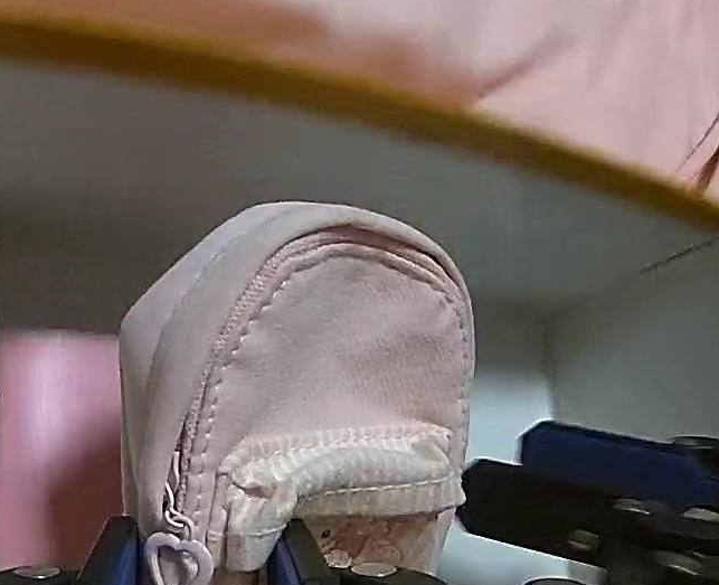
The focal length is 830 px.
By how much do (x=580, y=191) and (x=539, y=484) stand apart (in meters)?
0.095

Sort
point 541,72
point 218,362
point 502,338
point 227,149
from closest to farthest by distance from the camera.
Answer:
point 218,362 < point 227,149 < point 502,338 < point 541,72

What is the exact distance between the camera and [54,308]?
239 millimetres

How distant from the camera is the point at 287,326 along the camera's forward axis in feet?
0.481

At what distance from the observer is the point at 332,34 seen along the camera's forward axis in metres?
0.330

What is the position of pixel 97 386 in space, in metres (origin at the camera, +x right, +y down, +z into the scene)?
(-0.077, 0.028, 0.237)

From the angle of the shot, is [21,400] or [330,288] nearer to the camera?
[330,288]

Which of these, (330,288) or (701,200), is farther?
(701,200)

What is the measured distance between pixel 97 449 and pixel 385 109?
4.89 inches

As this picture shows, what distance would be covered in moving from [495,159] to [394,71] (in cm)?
14.6

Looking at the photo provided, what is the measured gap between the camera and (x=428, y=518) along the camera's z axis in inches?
6.64

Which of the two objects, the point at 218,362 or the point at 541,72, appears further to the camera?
the point at 541,72

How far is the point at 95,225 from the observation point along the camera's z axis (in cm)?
23.1

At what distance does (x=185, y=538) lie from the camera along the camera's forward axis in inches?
5.20

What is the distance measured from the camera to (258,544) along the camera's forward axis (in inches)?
5.34

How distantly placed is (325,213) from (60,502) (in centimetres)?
12.3

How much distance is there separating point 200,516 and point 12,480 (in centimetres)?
10.1

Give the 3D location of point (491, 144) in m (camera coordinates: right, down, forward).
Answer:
(0.035, -0.039, 0.216)

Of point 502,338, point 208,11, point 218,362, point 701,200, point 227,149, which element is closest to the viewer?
point 218,362

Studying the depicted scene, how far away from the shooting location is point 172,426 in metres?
0.137

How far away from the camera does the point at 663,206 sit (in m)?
0.261

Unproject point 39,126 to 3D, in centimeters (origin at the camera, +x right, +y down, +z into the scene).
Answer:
(-7.2, -3.9, 17.9)

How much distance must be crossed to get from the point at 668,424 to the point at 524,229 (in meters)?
0.099
